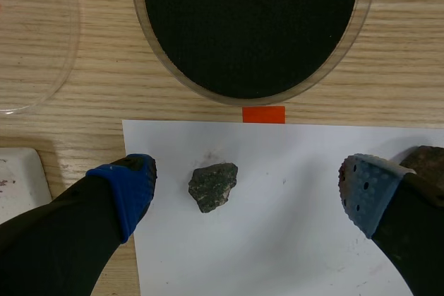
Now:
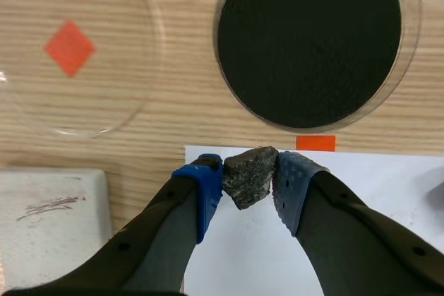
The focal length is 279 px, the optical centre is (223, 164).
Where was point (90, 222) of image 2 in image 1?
[26, 206]
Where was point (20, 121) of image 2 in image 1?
out of view
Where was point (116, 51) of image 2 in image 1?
[25, 10]
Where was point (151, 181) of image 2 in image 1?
[91, 160]
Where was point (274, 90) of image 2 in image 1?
[214, 55]
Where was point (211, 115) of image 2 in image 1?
[146, 85]
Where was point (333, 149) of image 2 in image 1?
[283, 121]
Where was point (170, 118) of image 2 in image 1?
[101, 90]
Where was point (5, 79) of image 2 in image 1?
out of view
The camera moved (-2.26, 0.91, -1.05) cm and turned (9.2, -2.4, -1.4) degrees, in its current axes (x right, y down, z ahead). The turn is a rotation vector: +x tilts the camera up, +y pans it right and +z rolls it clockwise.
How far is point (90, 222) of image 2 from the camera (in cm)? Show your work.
Same point in image 1: (26, 206)
Lens distortion: small
Without the rotation = (26, 206) rotated by (-9.2, 2.4, 1.4) degrees = (35, 247)
Shift in x = 35 - 90 = -55 px
Pixels from centre = 35 - 223 = -188 px
Depth = (focal length · move right - pixels from centre · move ahead) / shift = (279 · (-2.26) - (-188) · (-1.05)) / (-55) = (-630.54 - 197.4) / (-55) = -827.94 / (-55) = 15.1 cm
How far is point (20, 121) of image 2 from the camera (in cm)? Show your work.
Same point in image 1: out of view, so can't triangulate
Depth by eye ≈ 14.8 cm
